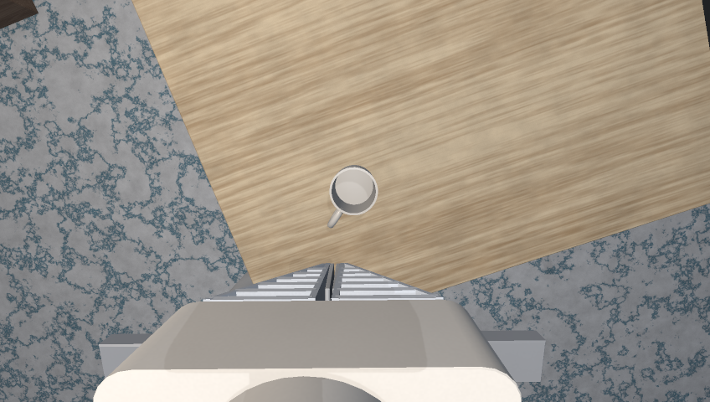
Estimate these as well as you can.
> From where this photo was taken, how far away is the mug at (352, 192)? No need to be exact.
497 mm
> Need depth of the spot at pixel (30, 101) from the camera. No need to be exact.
1243 mm
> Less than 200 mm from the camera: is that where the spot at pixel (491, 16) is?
no
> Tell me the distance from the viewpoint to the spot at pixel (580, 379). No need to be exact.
1426 mm
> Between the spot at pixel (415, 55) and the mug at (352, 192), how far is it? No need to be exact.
233 mm
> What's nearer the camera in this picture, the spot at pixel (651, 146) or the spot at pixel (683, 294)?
the spot at pixel (651, 146)
